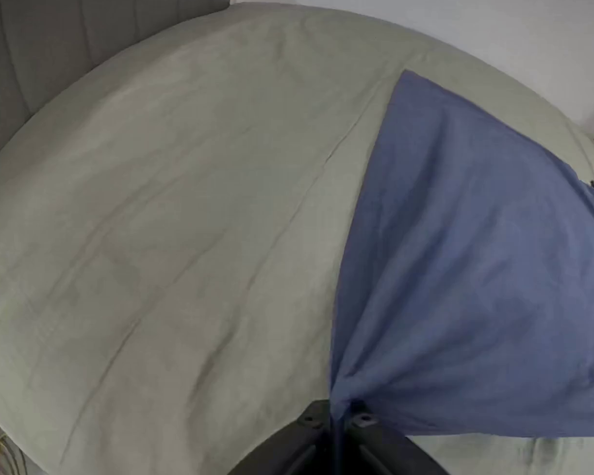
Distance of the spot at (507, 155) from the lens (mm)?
280 mm

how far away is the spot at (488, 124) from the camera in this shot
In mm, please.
327 mm

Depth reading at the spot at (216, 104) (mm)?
281 mm

